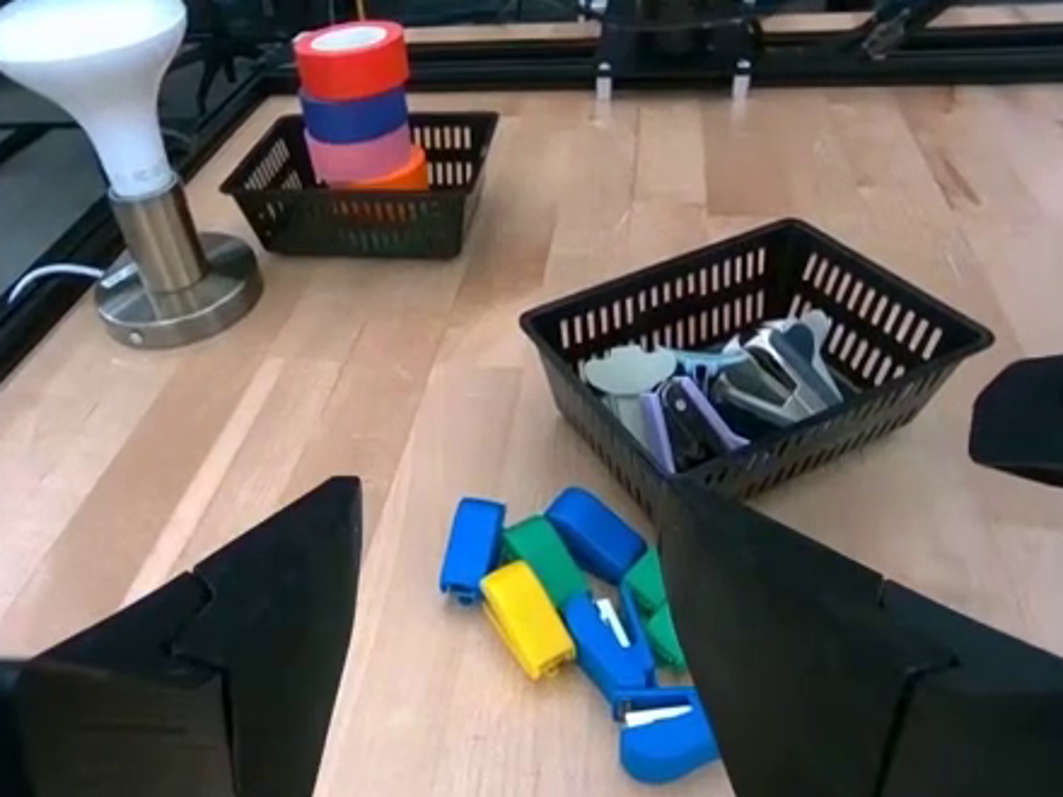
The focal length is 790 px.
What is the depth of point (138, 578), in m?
0.325
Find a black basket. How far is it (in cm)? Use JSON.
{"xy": [779, 271], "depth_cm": 39.1}
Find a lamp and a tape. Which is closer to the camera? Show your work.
Lamp: at (80, 39), depth ≈ 35.4 cm
Tape: at (349, 54), depth ≈ 42.0 cm
Comparison: 35.4 < 42.0
Answer: lamp
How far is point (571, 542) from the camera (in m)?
0.303
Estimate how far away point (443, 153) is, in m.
0.532
